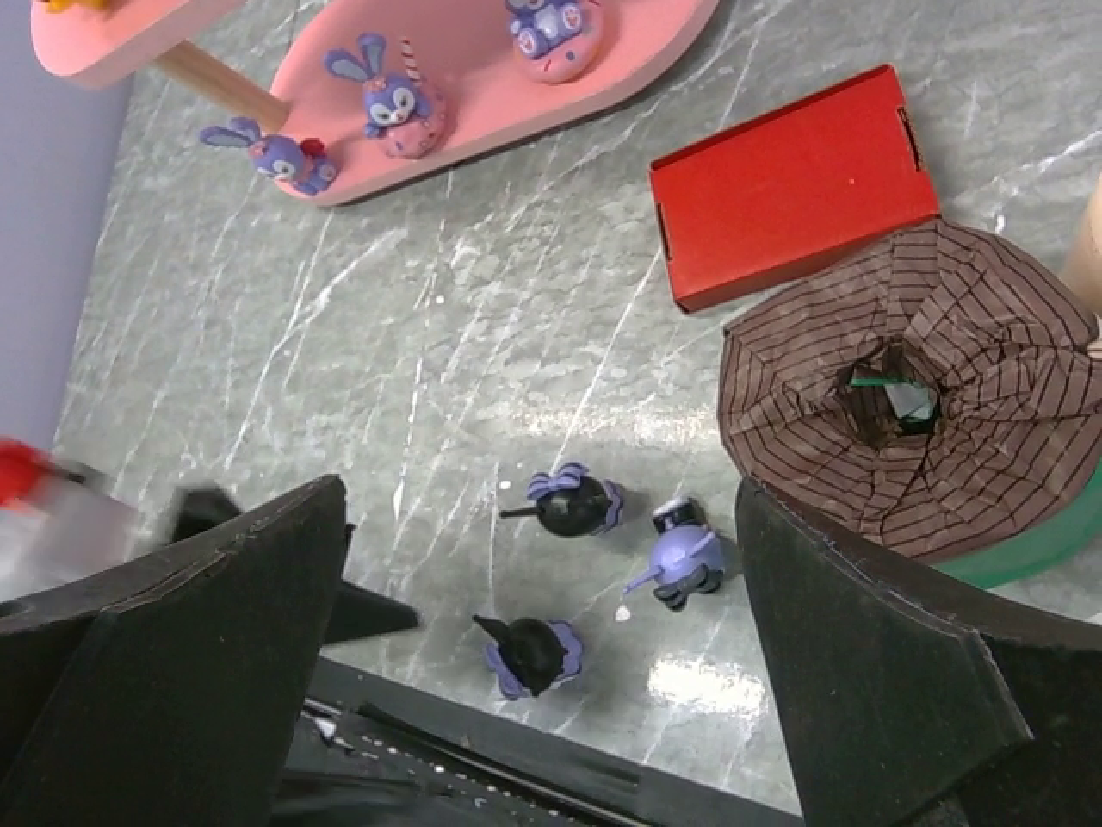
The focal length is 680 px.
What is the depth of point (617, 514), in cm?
36.7
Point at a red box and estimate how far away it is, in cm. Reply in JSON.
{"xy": [794, 188], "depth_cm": 33.2}
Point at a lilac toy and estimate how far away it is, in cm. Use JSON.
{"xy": [284, 159], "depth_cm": 47.1}
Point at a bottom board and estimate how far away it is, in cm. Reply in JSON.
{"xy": [460, 42], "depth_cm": 46.4}
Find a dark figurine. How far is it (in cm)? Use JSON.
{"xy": [575, 503], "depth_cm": 33.3}
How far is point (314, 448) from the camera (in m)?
0.508
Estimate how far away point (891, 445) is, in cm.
21.3
